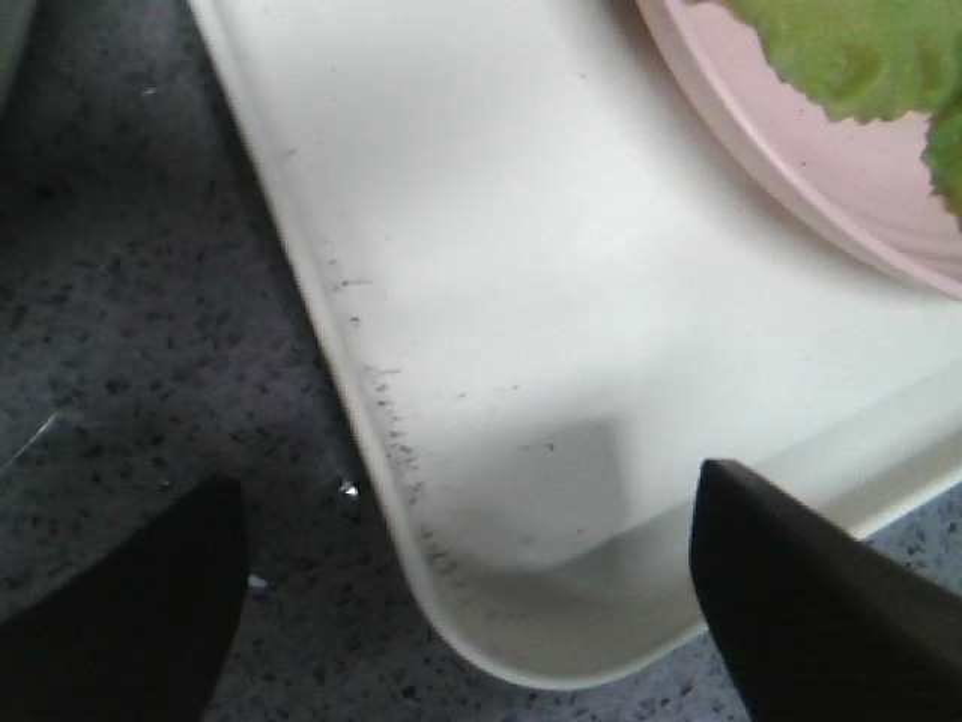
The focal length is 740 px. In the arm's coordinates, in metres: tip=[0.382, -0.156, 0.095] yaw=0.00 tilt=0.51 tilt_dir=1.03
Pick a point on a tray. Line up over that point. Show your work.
Tray: pixel (565, 309)
Spot straight below the gripper: (441, 498)
Error right in the picture: about 0.023 m
Error up in the picture: about 0.035 m
Picture right, in the arm's axes = (cos(yaw), sin(yaw)) = (cos(0.00), sin(0.00)) = (1.000, 0.000)
Picture up, in the arm's axes = (-sin(yaw), cos(yaw)) = (0.000, 1.000)
Move = error right * picture right + error up * picture up = 0.023 * (1.000, 0.000) + 0.035 * (0.000, 1.000) = (0.023, 0.035) m
New position = tip + move = (0.382, -0.156) + (0.023, 0.035) = (0.405, -0.121) m
Length of the move = sqrt(0.023^2 + 0.035^2) = 0.042 m
Lined up already (within 0.02 m)? 0.042 >= 0.02, so no
